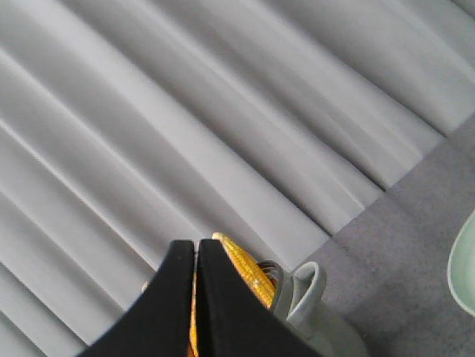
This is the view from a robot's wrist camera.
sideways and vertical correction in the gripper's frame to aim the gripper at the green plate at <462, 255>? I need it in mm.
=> 245 mm to the right / 150 mm down.
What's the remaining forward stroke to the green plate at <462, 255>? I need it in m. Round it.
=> Approximately 0.24 m.
